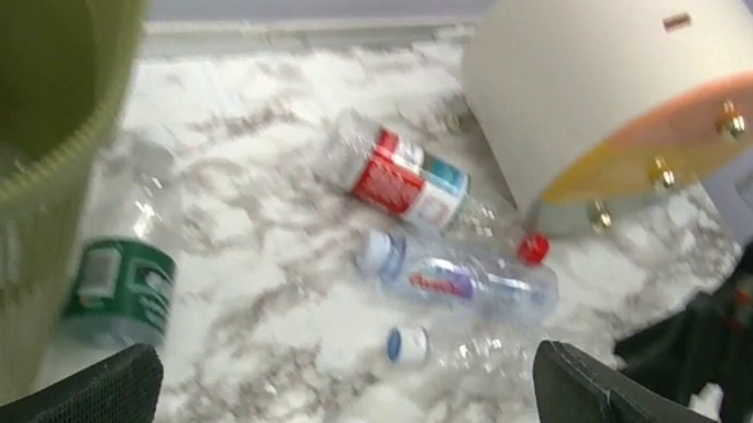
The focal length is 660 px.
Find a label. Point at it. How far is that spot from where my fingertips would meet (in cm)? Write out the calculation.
Where the fingertips would meet: at (344, 355), depth ≈ 14.9 cm
Label: at (412, 185), depth ≈ 55.7 cm
Forward = object depth - fingertip depth = 55.7 - 14.9 = 40.8 cm
Right of the fingertips ≈ 3.8 cm
Down from the fingertips ≈ -9.3 cm
Straight-line distance = √(forward² + right² + down²) = √(40.8² + 3.8² + (-9.3)²) = 42.0 cm
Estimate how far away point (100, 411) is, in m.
0.12
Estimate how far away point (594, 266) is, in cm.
69.4
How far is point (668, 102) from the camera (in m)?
0.47
